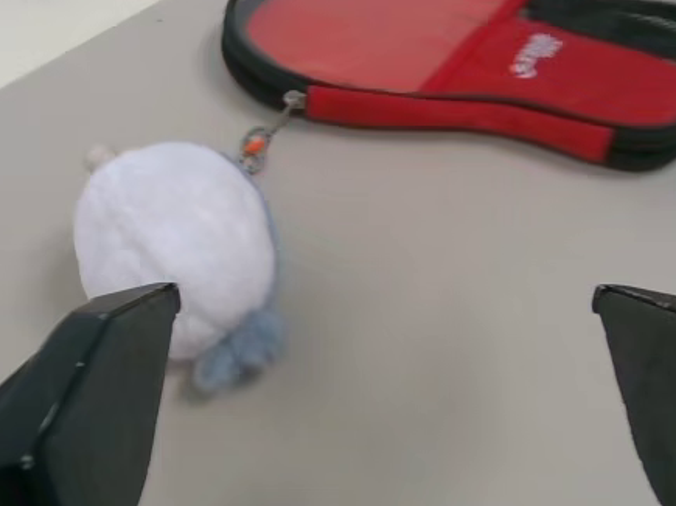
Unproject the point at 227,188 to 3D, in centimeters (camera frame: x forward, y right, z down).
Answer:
(18.7, -3.3, -2.0)

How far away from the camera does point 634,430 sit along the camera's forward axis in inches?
3.56

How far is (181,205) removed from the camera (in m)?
0.180

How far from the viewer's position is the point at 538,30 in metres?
0.321

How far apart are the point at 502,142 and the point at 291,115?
10.1 centimetres

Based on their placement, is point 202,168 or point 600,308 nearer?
point 600,308

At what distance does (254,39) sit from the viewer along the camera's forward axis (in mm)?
325

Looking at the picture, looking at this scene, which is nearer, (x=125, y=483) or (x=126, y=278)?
(x=125, y=483)

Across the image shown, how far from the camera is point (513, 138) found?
281 mm

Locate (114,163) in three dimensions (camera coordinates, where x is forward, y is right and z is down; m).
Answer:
(0.189, -0.069, -0.028)

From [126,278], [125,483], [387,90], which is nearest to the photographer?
[125,483]

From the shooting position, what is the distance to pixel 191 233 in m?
0.176

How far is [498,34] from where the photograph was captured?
0.320m

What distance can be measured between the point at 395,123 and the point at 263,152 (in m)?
0.062

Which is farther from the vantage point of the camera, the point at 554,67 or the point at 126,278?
the point at 554,67

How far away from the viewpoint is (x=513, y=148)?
27.8 centimetres

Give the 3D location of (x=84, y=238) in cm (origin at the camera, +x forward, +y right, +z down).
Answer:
(18.3, -7.6, -0.4)

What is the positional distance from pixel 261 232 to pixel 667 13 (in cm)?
26.5

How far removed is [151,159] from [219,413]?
81 mm

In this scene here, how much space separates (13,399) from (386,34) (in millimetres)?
300

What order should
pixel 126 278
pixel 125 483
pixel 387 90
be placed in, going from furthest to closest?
pixel 387 90 → pixel 126 278 → pixel 125 483

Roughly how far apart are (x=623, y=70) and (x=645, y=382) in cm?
24.7

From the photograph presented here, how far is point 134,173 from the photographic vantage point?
0.185 metres
